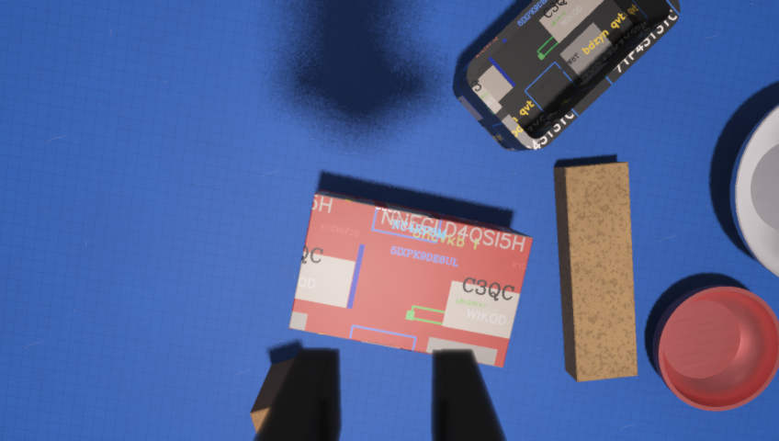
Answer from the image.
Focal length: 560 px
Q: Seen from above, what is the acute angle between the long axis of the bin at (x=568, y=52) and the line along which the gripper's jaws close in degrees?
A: 44
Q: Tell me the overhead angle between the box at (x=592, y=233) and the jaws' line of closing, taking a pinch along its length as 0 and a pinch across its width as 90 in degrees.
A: 85
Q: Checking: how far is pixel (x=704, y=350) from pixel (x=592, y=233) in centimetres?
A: 15.9
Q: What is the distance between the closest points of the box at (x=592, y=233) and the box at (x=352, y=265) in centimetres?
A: 4.2
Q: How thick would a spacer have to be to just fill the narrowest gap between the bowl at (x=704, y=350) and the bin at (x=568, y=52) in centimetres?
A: 18.0
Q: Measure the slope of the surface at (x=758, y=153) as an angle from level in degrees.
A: 29
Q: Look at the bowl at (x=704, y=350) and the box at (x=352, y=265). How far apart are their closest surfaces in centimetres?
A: 13.7
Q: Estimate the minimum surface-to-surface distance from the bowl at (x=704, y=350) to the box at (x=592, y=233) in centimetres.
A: 1.7
